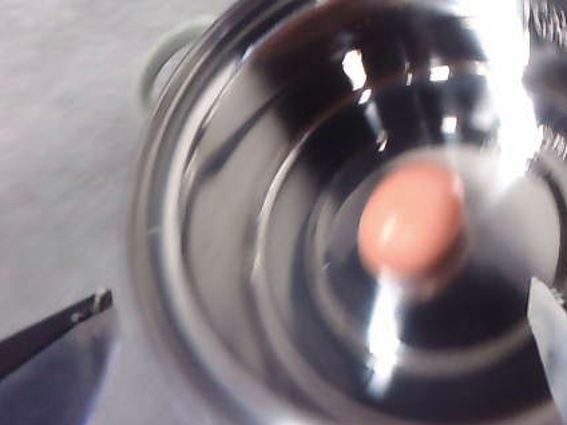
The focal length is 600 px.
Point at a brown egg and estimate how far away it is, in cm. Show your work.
Position in the image: (413, 218)
Edges: (410, 162), (410, 278)
Size in pixels = 278 - 162 = 116 px
Real size ≈ 5.4 cm
Distance = focal length × real size / size in pixels = 600 × 5.4 / 116 = 27.9 cm
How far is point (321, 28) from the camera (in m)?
0.30
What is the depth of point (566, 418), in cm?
10.4
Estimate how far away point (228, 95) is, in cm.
29.1
